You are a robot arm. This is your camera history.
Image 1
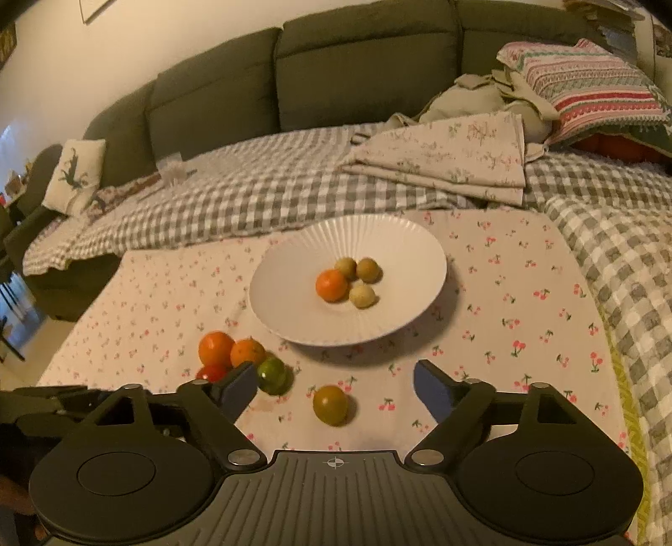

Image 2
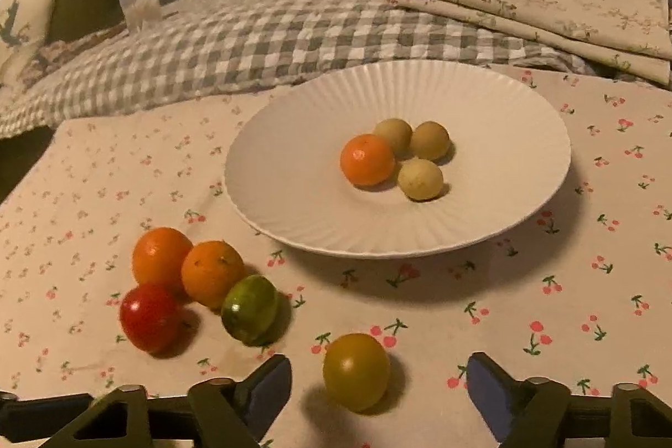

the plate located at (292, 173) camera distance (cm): 26.0
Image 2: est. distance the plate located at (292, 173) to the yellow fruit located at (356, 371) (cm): 14.9
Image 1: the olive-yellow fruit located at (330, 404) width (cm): 2.8
